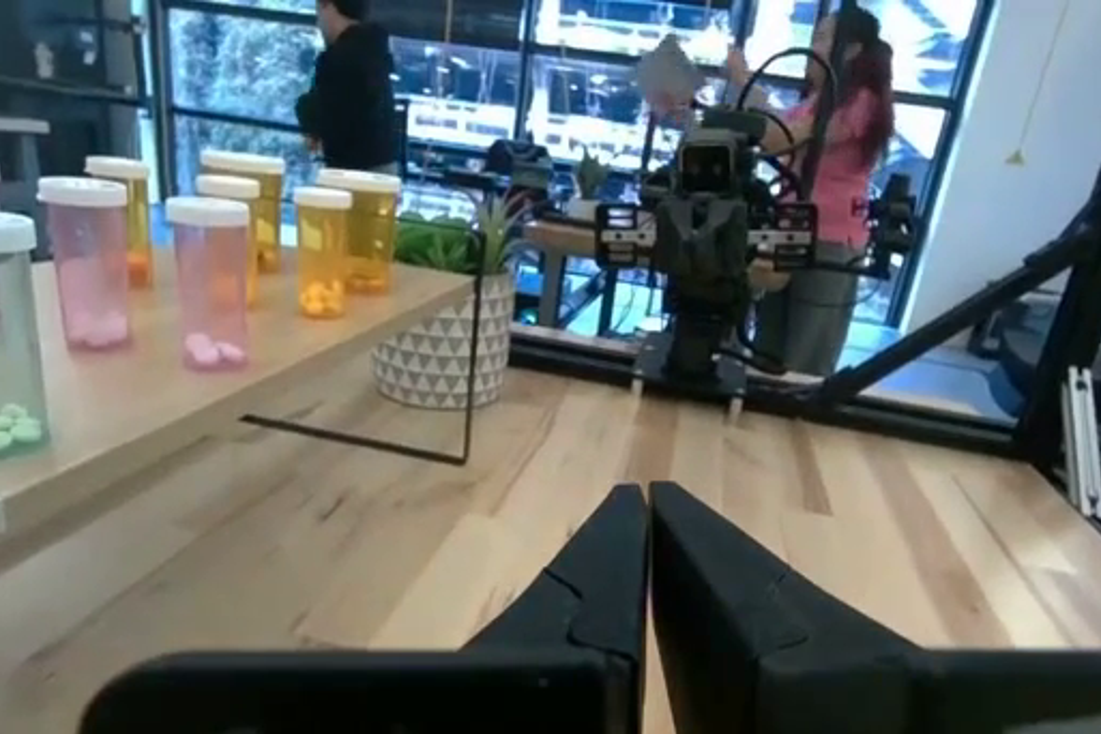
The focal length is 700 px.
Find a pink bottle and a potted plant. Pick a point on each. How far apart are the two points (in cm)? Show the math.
Pink bottle: at (209, 222), depth ≈ 23.8 cm
Potted plant: at (423, 355), depth ≈ 61.7 cm
Offset in the image plane ≈ 2.8 cm
Depth offset = 61.7 - 23.8 = 37.9 cm
Total distance = sqrt(offset in the image plane^2 + depth offset^2) = sqrt(2.8^2 + 37.9^2) = 38.0 cm
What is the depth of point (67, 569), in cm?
36.4
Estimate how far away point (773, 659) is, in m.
0.057
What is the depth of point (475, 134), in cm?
380.3
